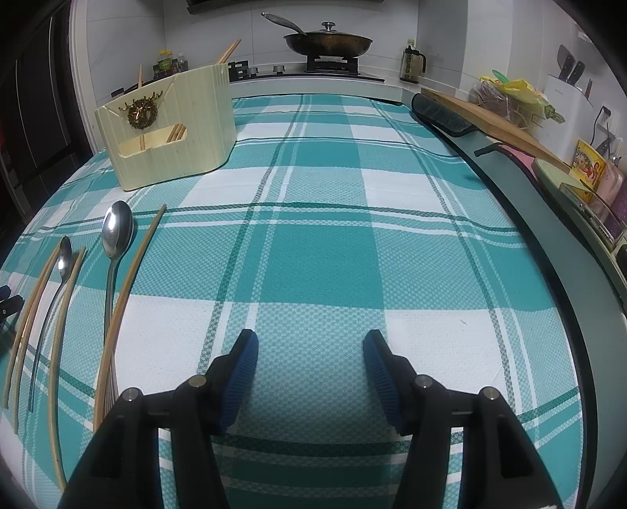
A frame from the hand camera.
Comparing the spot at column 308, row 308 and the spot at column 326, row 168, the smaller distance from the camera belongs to the spot at column 308, row 308.
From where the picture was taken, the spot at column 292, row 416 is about 9.9 cm away.
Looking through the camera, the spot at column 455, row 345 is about 11.7 cm away.
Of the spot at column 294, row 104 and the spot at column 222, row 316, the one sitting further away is the spot at column 294, row 104.
